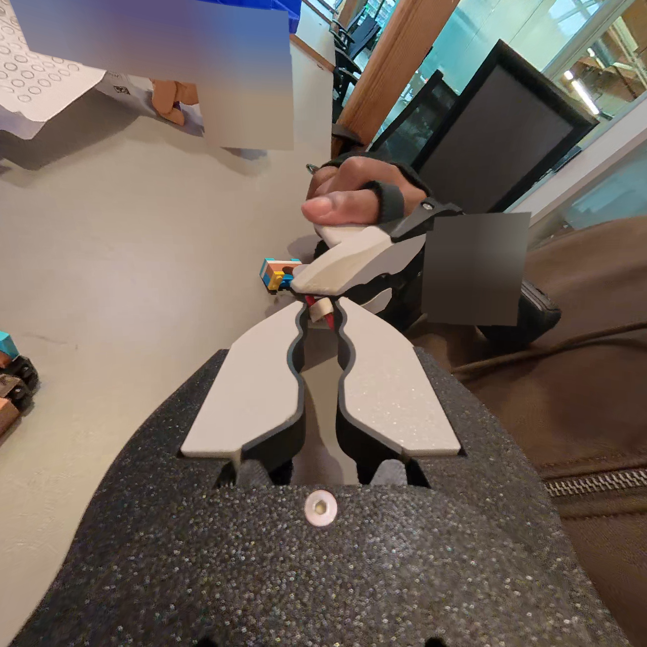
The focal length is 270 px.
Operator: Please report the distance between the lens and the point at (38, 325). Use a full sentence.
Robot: Looking through the camera, the point at (38, 325) is about 129 mm away.
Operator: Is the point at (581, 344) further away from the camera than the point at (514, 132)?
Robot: No.
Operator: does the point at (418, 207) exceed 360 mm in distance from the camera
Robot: No.
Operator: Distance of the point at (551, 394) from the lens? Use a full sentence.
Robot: From where the picture was taken, the point at (551, 394) is about 165 mm away.
